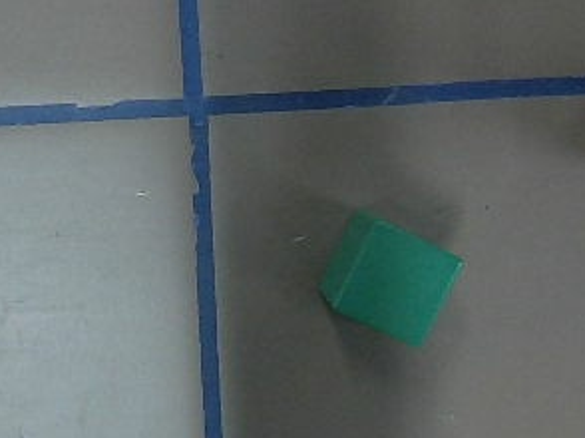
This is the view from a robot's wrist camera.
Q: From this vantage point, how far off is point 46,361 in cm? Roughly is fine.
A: roughly 50cm
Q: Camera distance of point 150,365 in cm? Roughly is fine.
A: roughly 50cm
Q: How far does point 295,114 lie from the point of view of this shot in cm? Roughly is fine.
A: roughly 49cm
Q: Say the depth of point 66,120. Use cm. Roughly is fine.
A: roughly 48cm
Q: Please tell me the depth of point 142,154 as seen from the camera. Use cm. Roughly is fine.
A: roughly 49cm
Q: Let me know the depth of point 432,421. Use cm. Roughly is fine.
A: roughly 53cm
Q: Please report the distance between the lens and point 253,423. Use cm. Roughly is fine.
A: roughly 52cm
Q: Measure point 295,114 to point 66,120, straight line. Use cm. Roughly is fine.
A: roughly 12cm
